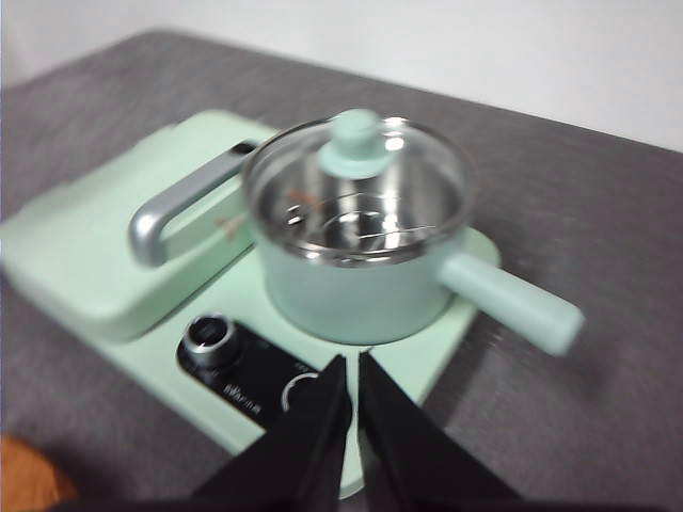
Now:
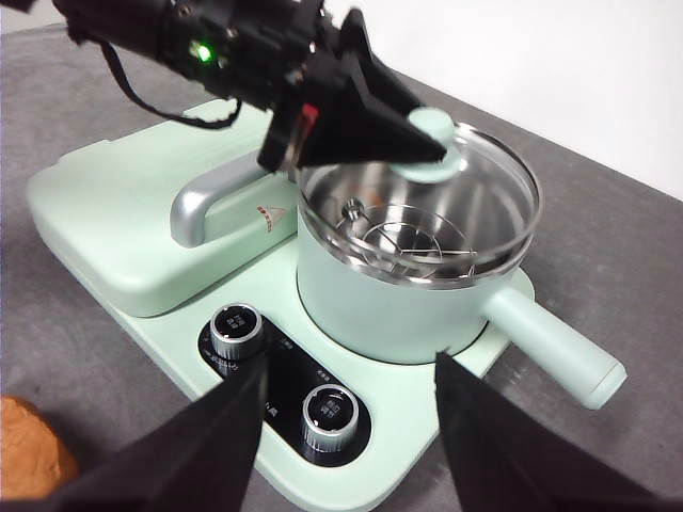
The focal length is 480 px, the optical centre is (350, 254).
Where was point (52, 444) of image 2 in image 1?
[49, 473]
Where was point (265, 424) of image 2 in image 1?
[249, 422]
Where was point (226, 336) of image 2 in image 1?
[201, 346]
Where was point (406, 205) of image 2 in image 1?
[355, 194]
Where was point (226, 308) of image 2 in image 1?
[196, 320]
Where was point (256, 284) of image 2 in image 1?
[225, 291]
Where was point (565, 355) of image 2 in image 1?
[520, 306]
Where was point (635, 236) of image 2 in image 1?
[597, 184]
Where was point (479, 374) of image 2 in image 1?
[452, 341]
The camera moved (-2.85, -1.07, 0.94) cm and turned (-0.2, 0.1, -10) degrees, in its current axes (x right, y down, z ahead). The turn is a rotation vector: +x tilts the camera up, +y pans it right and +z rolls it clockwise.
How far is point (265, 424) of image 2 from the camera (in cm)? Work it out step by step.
Match in image 1: (249, 422)
Lens distortion: small
Without the rotation = (249, 422) rotated by (0.2, -0.1, 10) degrees = (221, 400)
Disparity in x = 221 − 265 = -44 px
Pixels from centre = 221 − 350 = -129 px
Depth = (focal length × move right − pixels from centre × move ahead) ÷ disparity = (480 × (-2.85) − (-129) × 0.94) ÷ (-44) = (-1368 − (-121.26)) ÷ (-44) = -1246.74 ÷ (-44) = 28.3 cm
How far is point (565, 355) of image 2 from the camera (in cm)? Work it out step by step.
Match in image 1: (520, 306)
Lens distortion: small
Without the rotation = (520, 306) rotated by (0.2, -0.1, 10) degrees = (508, 333)
Disparity in x = 508 − 565 = -57 px
Pixels from centre = 508 − 350 = 158 px
Depth = (focal length × move right − pixels from centre × move ahead) ÷ disparity = (480 × (-2.85) − 158 × 0.94) ÷ (-57) = (-1368 − 148.52) ÷ (-57) = -1516.52 ÷ (-57) = 26.6 cm
